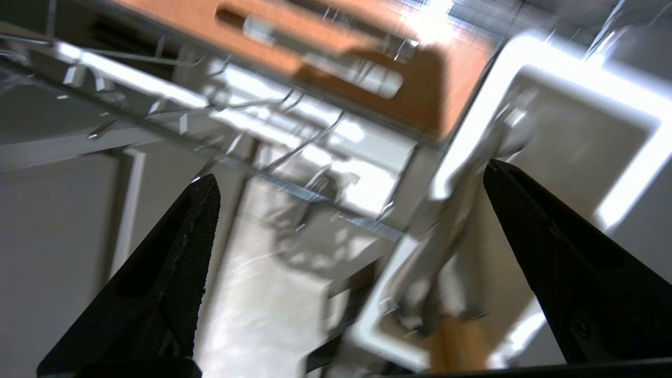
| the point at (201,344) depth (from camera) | 984 millimetres |
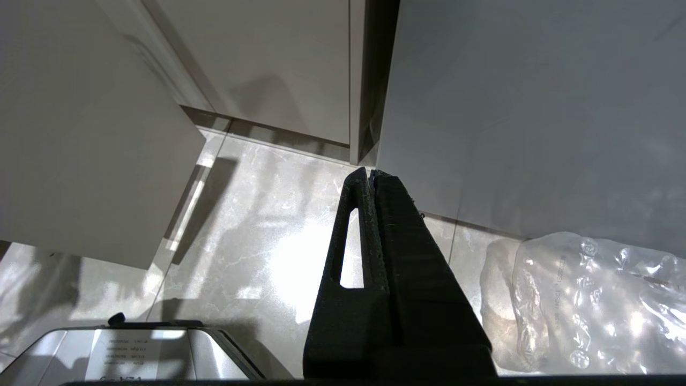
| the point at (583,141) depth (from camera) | 434 millimetres |
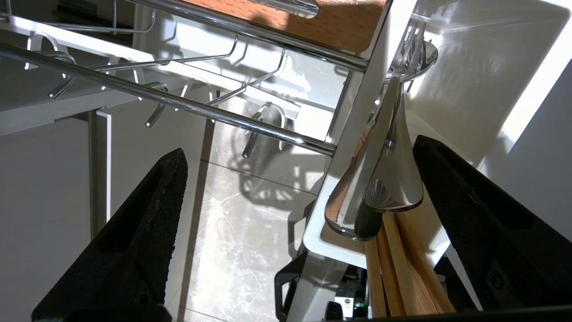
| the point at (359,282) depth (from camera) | 630 millimetres |
